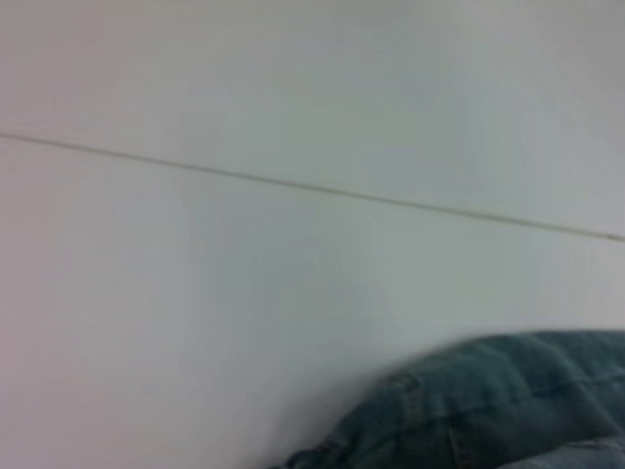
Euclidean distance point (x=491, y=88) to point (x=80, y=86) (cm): 40
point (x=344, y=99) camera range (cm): 49
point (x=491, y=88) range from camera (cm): 63
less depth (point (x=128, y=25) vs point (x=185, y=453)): point (x=185, y=453)
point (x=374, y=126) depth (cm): 49
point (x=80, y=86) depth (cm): 37
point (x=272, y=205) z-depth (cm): 38
